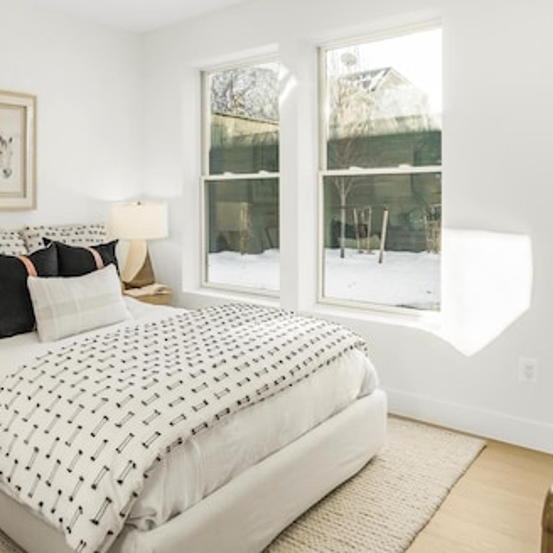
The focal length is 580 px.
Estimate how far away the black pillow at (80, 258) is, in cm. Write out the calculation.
Edge pixels: (44, 241), (117, 243)
Physical size ≈ 39.0 cm
Size in pixels = √((117 − 44)² + (243 − 241)²) = 73 px
Distance from the camera = focal length × physical size ÷ size in pixels = 580 × 39.0 ÷ 73 = 309.9 cm
